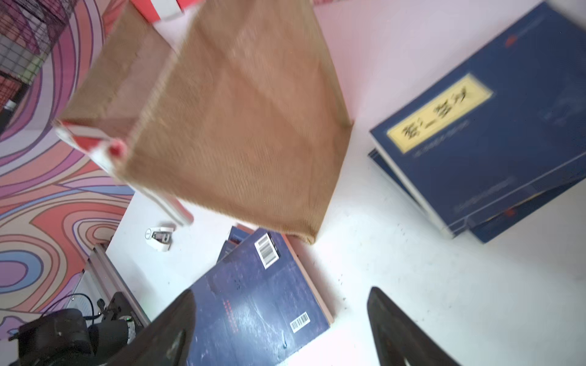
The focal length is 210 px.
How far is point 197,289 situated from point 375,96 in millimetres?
411

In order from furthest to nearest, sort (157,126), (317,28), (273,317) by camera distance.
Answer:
1. (273,317)
2. (317,28)
3. (157,126)

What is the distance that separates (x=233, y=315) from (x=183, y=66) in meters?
0.307

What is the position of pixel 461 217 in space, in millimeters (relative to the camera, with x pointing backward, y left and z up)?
(-190, -166, -30)

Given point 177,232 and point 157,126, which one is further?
point 177,232

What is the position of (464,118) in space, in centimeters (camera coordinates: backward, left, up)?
(-21.1, -18.8, 6.1)

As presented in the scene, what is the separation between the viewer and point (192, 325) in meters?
0.087

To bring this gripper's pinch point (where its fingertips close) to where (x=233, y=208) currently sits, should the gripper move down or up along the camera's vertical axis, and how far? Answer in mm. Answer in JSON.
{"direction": "up", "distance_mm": 31}

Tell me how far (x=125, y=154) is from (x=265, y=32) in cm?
11.5

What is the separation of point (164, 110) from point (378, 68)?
35.0 cm

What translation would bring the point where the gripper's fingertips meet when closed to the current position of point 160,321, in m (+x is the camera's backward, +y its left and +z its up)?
(0.024, 0.043, 0.005)

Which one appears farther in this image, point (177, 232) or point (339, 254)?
point (177, 232)

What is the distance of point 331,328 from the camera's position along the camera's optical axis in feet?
0.842

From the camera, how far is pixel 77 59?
1.570 feet

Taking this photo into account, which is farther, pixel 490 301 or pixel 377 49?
pixel 377 49

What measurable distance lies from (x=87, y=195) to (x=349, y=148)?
680 millimetres

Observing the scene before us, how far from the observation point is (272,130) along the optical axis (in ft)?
0.569

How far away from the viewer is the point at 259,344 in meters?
0.273

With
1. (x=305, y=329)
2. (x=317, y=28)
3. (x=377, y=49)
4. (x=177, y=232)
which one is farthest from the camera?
(x=177, y=232)

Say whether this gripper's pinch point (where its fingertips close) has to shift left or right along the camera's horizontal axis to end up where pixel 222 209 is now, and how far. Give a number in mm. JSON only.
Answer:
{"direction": "left", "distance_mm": 46}

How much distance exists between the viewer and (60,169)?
503 mm

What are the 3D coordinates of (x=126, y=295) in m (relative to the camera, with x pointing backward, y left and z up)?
(-0.454, 0.345, -0.234)

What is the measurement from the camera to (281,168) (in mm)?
195

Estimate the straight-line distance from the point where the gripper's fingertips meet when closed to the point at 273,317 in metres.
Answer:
0.213

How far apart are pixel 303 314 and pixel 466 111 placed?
280mm

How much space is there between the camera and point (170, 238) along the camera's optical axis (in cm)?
44.9

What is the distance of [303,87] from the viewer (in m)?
0.189
